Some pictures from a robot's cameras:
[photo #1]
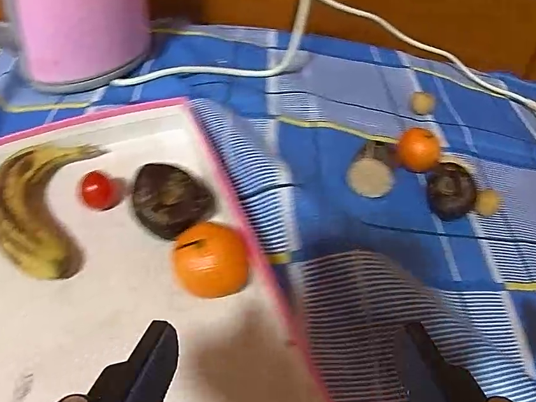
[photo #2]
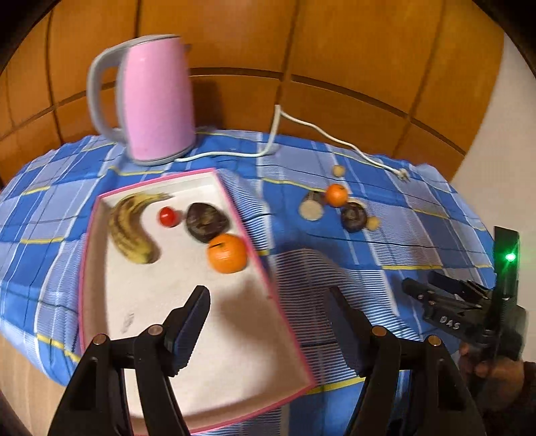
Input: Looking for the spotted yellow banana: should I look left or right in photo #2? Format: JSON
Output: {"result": "left"}
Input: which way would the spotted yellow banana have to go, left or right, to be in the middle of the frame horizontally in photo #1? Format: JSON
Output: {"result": "right"}
